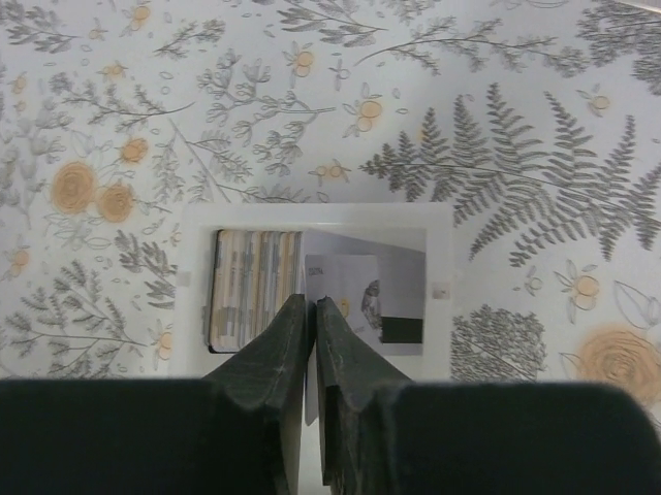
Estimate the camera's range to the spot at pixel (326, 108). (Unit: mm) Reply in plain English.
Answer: 281 millimeters.
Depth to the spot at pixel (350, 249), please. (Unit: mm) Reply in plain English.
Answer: Around 193 millimeters.
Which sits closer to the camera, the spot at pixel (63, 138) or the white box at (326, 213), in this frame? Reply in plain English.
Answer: Going with the white box at (326, 213).
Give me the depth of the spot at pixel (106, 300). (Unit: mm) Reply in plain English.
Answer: Estimated at 296 millimeters.
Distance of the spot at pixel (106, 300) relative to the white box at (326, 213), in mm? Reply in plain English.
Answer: 188 millimeters
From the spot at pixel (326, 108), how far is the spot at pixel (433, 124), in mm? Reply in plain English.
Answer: Approximately 66 millimeters.
